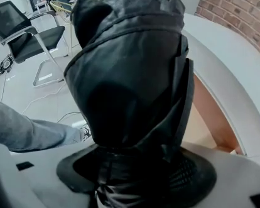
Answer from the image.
The image puts the spot at pixel (90,71) at a depth of 6 centimeters.
From the lens, the folded black umbrella seen at (130,64) is about 6 centimeters away.
From the look of it, the open drawer seen at (219,115) is 16 centimeters from the camera.
